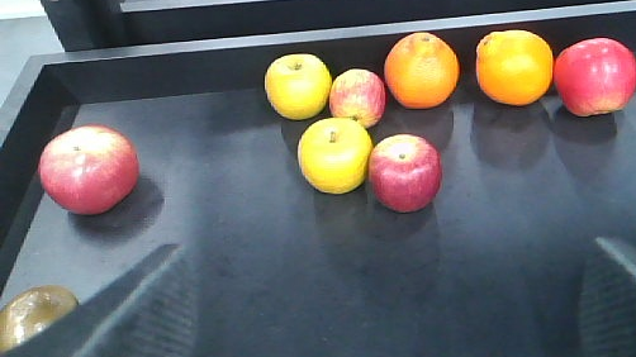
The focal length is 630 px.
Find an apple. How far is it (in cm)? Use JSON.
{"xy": [89, 165], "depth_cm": 63.1}
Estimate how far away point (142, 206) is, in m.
0.680
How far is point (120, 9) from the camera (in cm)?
84.7
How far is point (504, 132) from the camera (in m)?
0.747
